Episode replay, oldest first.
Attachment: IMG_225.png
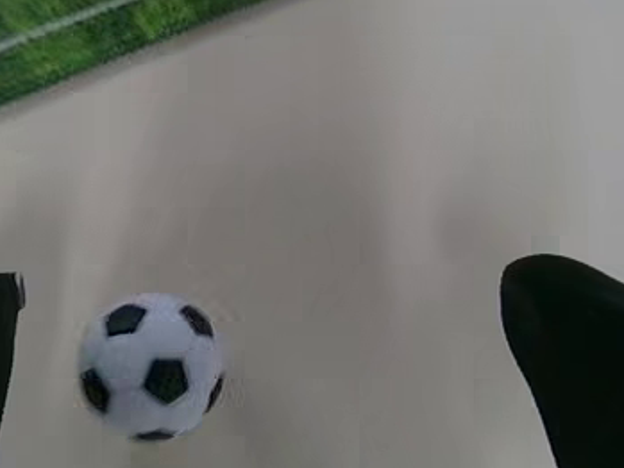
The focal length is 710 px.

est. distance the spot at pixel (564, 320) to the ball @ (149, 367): 5.4 cm
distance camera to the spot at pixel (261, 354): 12.6 cm
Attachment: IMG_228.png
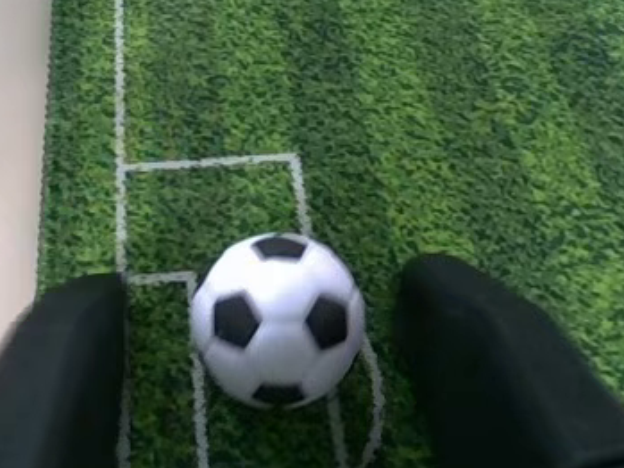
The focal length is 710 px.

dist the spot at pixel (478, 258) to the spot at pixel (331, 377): 3.5 cm
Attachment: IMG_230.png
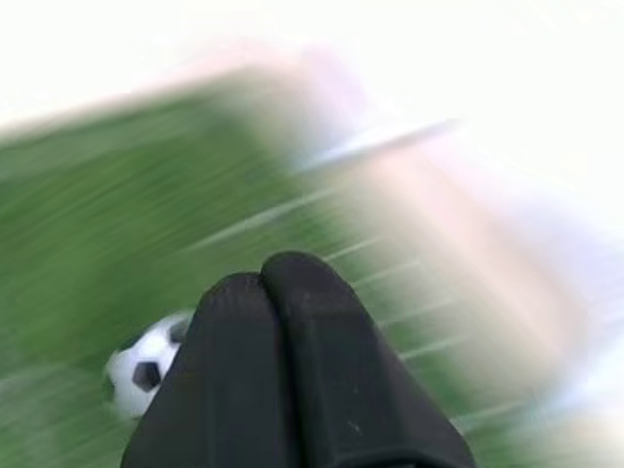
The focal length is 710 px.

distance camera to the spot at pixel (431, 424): 6.6 cm
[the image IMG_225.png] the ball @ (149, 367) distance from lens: 9.7 cm
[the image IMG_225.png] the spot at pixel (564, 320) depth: 8.8 cm
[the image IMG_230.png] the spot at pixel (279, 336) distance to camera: 7.5 cm
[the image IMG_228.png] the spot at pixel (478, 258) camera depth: 10.9 cm
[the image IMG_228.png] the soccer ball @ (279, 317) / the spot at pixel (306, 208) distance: 3.0 cm
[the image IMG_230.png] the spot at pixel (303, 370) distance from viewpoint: 6.8 cm
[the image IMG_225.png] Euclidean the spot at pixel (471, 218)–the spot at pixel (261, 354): 5.0 cm
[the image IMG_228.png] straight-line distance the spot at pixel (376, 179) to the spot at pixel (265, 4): 4.1 cm
